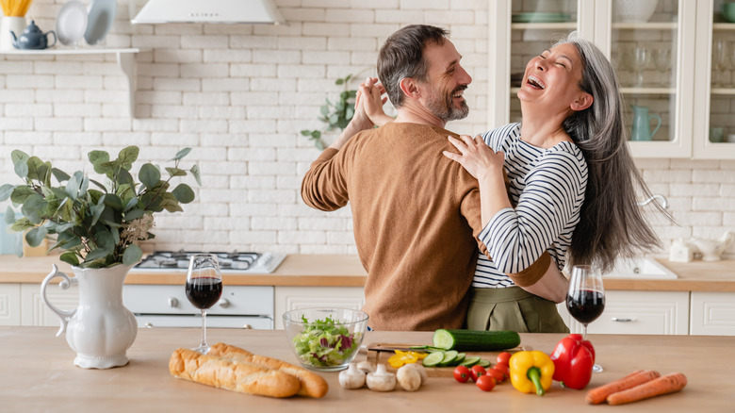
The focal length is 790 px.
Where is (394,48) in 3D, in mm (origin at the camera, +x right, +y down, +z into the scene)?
(77, -450, 2258)

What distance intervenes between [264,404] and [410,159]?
32.8 inches

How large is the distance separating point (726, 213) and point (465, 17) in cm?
166

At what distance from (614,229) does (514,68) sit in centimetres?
156

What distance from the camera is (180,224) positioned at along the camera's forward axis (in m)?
4.09

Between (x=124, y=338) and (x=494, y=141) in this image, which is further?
(x=494, y=141)

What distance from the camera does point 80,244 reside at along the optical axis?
1.74 meters

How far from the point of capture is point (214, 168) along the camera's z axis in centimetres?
407

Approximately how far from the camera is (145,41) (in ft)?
13.1

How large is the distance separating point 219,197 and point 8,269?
105 centimetres

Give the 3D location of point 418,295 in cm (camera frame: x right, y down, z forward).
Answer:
(14, 24, 214)

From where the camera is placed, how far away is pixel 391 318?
218 centimetres

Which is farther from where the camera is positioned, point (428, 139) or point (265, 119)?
point (265, 119)

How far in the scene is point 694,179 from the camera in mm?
4008

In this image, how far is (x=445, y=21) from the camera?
157 inches

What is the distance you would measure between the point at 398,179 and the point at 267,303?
1.53 m

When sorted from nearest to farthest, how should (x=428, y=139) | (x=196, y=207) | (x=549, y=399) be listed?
1. (x=549, y=399)
2. (x=428, y=139)
3. (x=196, y=207)

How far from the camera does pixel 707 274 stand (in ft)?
11.5

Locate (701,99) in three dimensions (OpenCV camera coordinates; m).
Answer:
(1.52, -0.49, 3.61)

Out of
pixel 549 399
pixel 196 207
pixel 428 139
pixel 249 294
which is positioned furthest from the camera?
pixel 196 207

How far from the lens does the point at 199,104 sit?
4.04 metres

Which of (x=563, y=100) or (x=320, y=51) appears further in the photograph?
(x=320, y=51)

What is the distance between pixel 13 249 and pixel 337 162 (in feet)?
7.61
